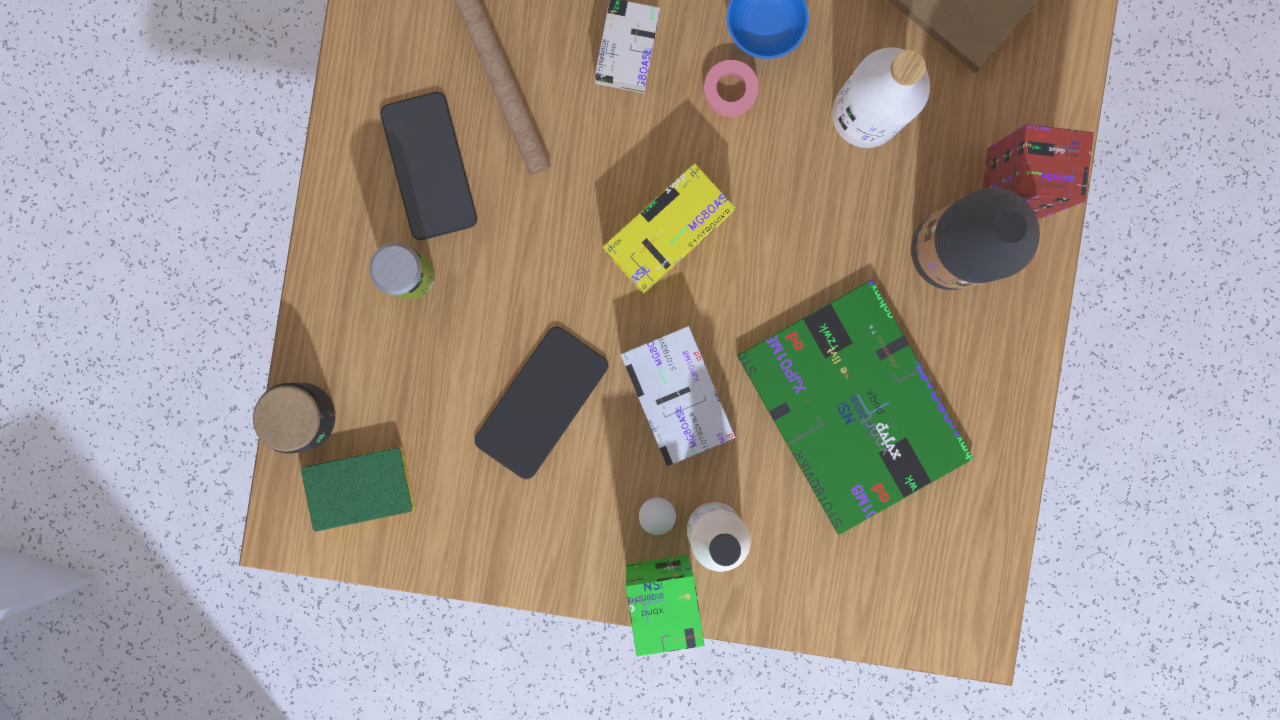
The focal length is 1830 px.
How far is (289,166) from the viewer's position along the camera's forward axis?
2931 millimetres

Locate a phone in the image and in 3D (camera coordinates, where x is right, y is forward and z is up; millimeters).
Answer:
(541, 402), at (-106, 1973, -46)

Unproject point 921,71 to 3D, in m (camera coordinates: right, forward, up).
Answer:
(0.259, 1.684, 0.265)

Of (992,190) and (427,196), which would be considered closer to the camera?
(992,190)

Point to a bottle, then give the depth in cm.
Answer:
[976, 240], 171.6 cm

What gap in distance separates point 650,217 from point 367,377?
35.5cm

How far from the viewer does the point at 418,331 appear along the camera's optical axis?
1.981m

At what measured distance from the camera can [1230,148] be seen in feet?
9.641

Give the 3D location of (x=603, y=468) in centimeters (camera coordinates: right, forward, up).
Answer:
(-3.9, 198.1, -11.7)

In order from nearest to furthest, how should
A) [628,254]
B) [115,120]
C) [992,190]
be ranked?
[992,190], [628,254], [115,120]

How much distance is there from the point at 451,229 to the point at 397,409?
0.665ft

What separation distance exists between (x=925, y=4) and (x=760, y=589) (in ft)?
2.136

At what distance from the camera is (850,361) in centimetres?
196.3

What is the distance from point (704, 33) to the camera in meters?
1.985

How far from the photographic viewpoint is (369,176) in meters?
1.982

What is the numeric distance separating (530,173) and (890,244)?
396mm

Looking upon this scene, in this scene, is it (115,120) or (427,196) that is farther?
(115,120)

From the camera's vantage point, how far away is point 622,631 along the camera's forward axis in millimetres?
2929

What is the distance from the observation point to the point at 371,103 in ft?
6.504
